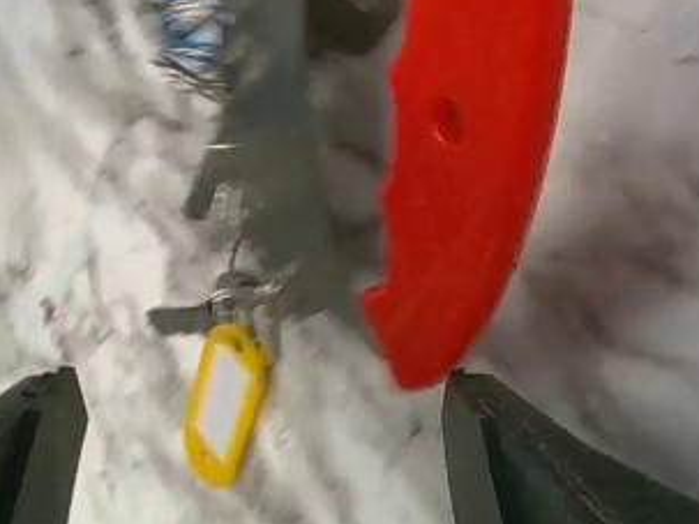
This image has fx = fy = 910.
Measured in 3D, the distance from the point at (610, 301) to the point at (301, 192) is 6.9 cm.
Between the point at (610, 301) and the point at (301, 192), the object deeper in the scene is the point at (301, 192).
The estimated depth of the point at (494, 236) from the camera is 12.1 cm.
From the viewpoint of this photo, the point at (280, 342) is 21.6 cm away.
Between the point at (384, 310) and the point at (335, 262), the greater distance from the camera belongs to the point at (335, 262).
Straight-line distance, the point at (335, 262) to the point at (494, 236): 8.0 cm.
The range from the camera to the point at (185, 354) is 24.3 cm.
